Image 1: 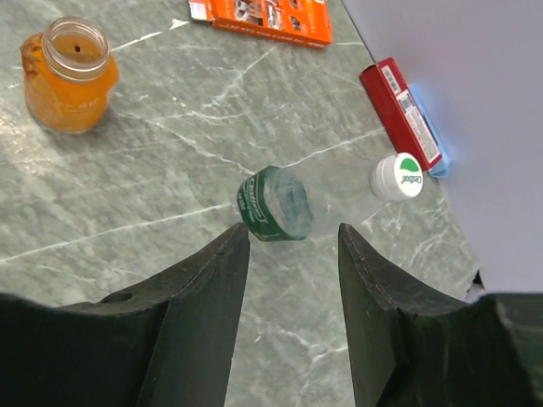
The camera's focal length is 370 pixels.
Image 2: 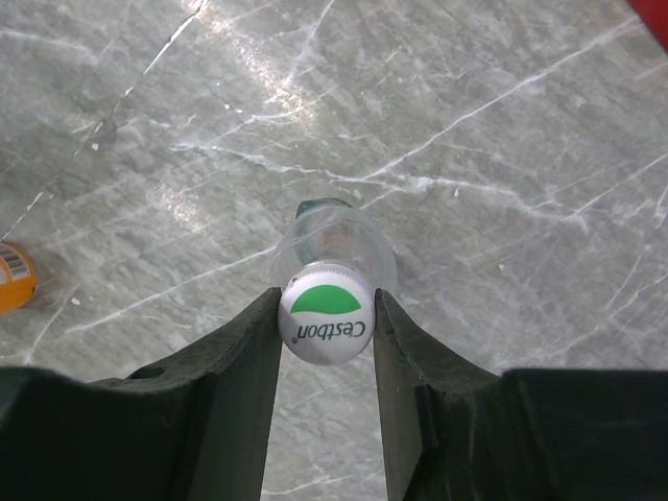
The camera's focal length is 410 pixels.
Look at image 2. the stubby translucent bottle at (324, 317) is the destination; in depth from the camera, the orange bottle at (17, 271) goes closer
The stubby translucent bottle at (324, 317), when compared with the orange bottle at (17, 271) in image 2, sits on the right.
